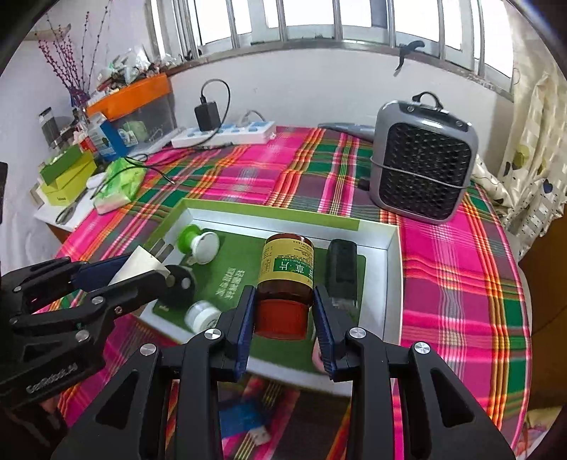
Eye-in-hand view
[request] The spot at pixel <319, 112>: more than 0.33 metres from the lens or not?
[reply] Yes.
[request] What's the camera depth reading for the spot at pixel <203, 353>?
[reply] Roughly 0.066 metres from the viewpoint.
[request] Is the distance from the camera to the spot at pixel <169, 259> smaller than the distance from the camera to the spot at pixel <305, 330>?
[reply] No.
